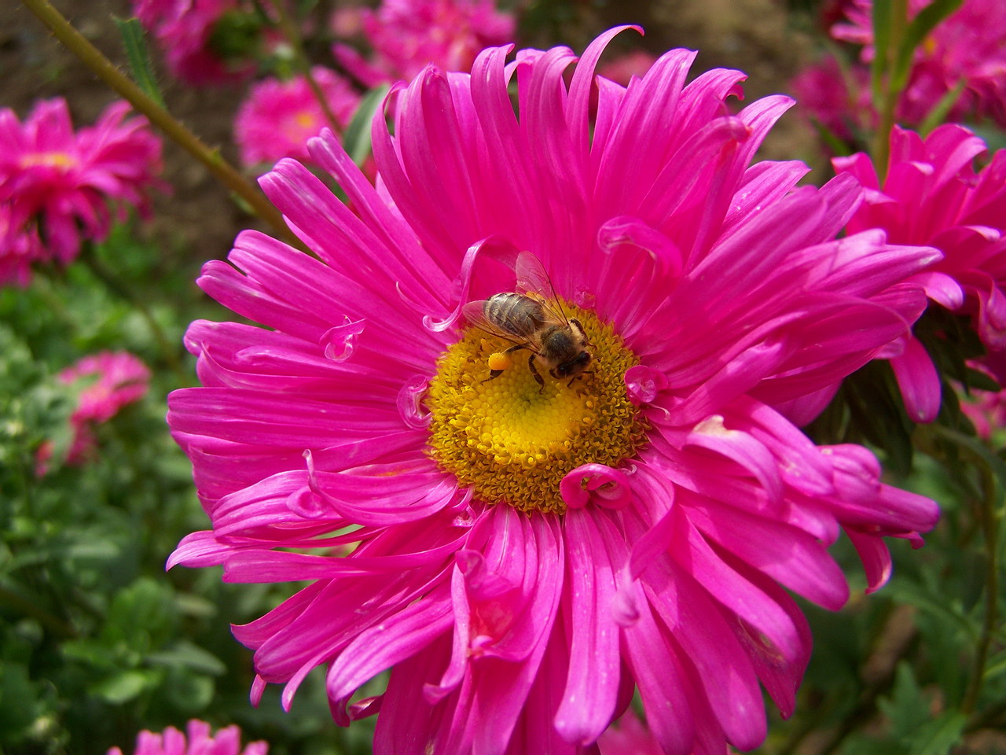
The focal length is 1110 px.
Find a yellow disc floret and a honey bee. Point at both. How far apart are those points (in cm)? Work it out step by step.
Yellow disc floret: pixel (530, 417), depth ≈ 13.4 cm
Honey bee: pixel (534, 325), depth ≈ 13.3 cm
Offset across the image ≈ 1.1 cm
Depth offset = 13.4 - 13.3 = 0.1 cm
Distance = sqrt(offset across the image^2 + depth offset^2) = sqrt(1.1^2 + 0.1^2) = 1.1 cm
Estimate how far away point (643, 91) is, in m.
0.11
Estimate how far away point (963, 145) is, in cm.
11.5
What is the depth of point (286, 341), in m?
0.13
